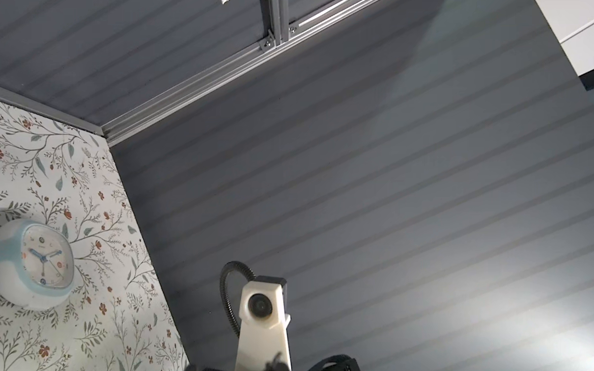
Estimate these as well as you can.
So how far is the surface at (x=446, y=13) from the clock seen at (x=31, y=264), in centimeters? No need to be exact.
I'd say 86 cm.
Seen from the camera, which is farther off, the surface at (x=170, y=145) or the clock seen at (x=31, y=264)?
The surface at (x=170, y=145) is the more distant one.
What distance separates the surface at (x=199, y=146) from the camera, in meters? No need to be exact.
The surface at (x=199, y=146) sits about 0.76 m away.
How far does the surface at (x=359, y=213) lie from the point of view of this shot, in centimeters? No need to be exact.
It's about 75 cm away.
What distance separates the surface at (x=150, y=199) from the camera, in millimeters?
749 mm, roughly.
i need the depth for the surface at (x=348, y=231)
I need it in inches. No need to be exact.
I'd say 29 in.
